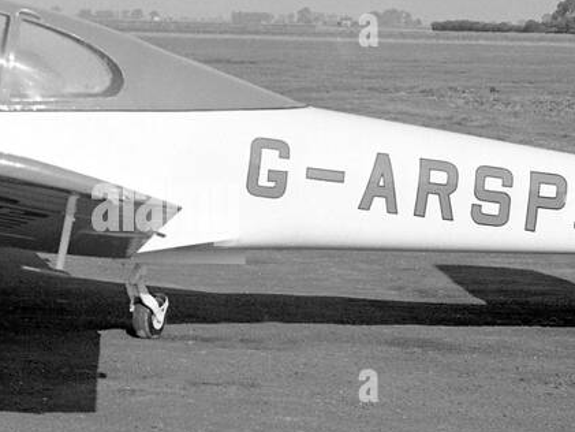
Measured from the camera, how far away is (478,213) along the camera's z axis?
9704 mm

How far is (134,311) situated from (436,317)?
2237mm

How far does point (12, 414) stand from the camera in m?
7.93

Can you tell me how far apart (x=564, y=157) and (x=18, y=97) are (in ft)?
11.0

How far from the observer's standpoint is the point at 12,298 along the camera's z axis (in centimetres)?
1099

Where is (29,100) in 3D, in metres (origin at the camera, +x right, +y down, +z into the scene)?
(-1.44, -0.65, 9.06)

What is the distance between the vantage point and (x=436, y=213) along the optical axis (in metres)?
9.64

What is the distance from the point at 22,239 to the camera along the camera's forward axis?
9.14 meters

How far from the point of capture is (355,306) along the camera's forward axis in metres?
11.3

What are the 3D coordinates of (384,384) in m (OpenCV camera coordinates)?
(0.53, 0.92, 8.94)

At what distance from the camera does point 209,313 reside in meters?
10.8

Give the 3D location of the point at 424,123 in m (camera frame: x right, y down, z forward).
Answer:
(2.35, -1.59, 28.55)

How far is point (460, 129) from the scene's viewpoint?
2663 cm

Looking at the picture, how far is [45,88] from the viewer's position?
911cm

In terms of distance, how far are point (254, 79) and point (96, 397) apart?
34.0 metres

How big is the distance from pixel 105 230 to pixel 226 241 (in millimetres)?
913

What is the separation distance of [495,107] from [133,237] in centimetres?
2561

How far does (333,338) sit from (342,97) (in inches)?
1044
